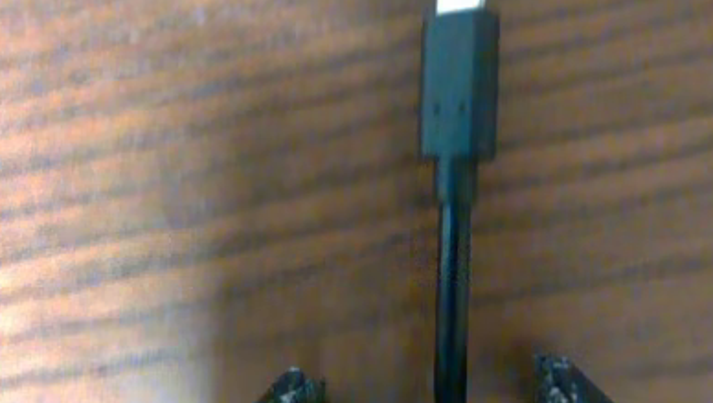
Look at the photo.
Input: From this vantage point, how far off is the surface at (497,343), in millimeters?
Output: 95 mm.
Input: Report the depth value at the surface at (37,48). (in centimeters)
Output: 10.2 cm.
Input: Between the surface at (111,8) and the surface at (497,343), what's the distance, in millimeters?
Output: 83 mm.
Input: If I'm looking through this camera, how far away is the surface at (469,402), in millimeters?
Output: 96 mm.
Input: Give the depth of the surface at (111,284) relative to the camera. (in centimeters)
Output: 10.1 cm.
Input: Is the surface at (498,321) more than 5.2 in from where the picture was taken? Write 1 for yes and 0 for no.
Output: 0
